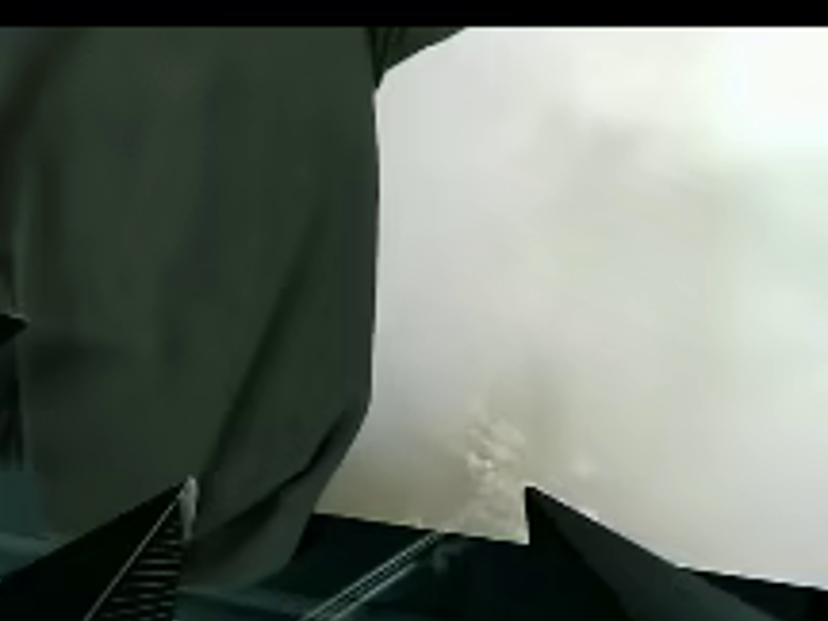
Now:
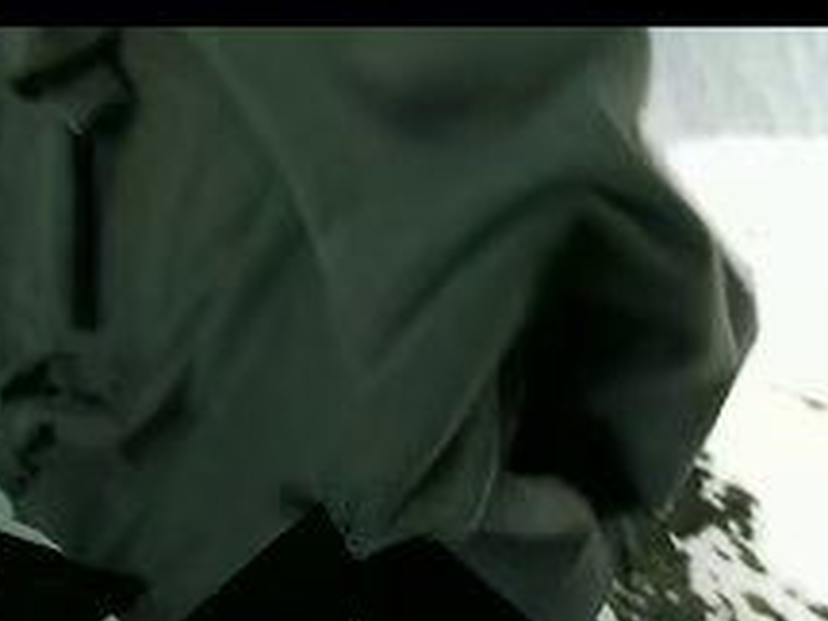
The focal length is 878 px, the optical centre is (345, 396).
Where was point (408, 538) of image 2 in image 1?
on the gripper
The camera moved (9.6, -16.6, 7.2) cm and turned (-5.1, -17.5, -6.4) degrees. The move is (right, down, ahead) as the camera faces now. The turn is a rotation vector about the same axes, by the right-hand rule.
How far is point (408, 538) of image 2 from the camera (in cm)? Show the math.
Match in image 1: it moves with the camera, so can't triangulate
Depth ≈ 14.8 cm
